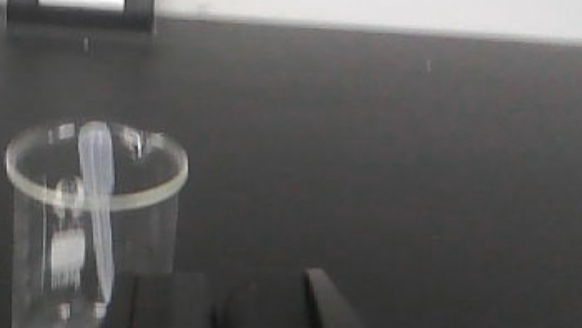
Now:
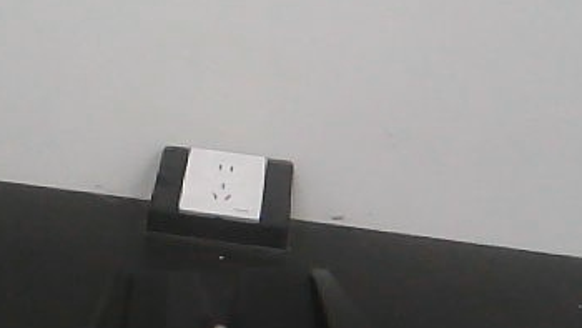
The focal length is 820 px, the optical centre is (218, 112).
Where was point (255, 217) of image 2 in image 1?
[119, 4]
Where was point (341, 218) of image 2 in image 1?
[206, 5]
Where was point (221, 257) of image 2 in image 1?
[87, 41]
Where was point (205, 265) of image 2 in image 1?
[70, 48]
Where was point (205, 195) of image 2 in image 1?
out of view
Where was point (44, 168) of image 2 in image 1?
out of view
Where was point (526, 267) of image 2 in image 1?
[381, 37]
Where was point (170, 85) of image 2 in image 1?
out of view
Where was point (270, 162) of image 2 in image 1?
out of view
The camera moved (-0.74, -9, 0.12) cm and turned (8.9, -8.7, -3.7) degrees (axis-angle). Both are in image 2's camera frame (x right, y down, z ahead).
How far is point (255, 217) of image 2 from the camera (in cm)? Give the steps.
In image 1: (119, 4)
Lens distortion: small
With the camera's turn undone = (119, 4) rotated by (-8.9, 8.7, 3.7) degrees = (247, 130)
Disparity in y = 130 - 217 = -87 px
Pixels from centre = 130 - 112 = 18 px
Depth = (focal length * move down - pixels from centre * move ahead) / disparity = (820 * (-9) - 18 * 0.12) / (-87) = (-7380 - 2.16) / (-87) = -7382.16 / (-87) = 84.9 cm
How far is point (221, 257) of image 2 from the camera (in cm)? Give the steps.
In image 1: (87, 41)
Lens distortion: small
With the camera's turn undone = (87, 41) rotated by (-8.9, 8.7, 3.7) degrees = (214, 165)
Disparity in y = 165 - 257 = -92 px
Pixels from centre = 165 - 112 = 53 px
Depth = (focal length * move down - pixels from centre * move ahead) / disparity = (820 * (-9) - 53 * 0.12) / (-92) = (-7380 - 6.36) / (-92) = -7386.36 / (-92) = 80.3 cm
